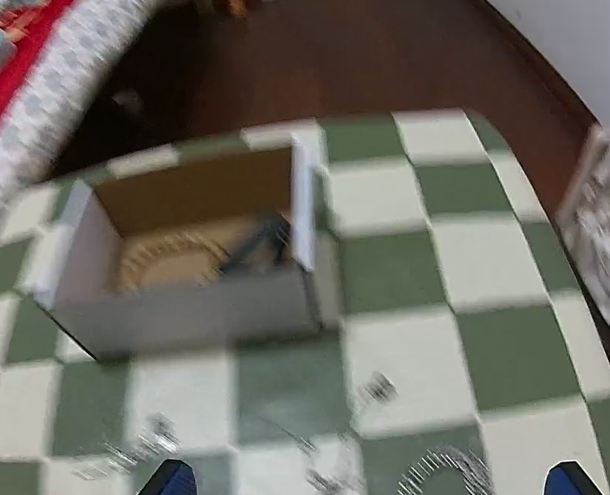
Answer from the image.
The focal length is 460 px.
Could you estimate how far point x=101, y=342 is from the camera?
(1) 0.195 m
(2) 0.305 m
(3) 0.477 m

2

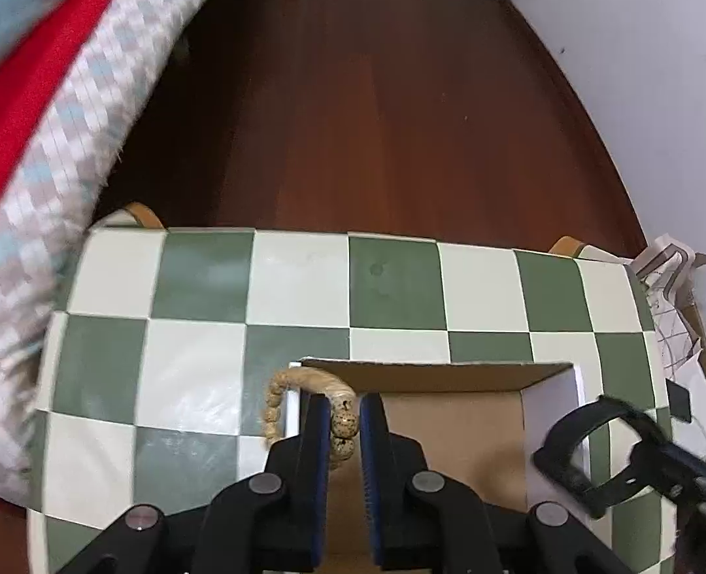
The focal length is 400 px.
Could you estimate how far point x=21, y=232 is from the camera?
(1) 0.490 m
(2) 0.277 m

2

